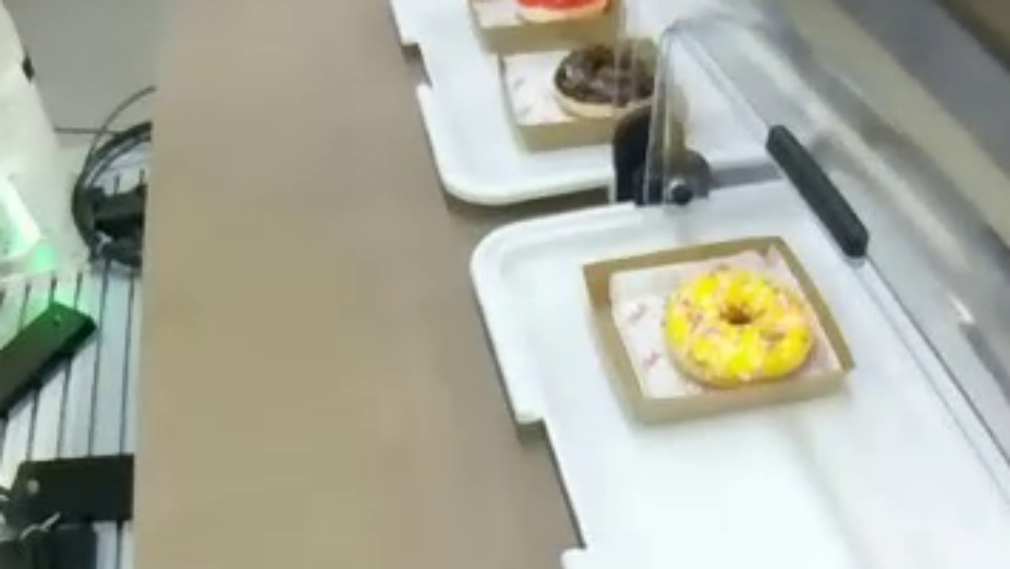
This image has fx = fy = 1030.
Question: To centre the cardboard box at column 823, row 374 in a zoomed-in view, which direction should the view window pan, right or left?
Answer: right

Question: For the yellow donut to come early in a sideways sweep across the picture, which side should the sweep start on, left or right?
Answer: right

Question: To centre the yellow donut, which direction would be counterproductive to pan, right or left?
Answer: left

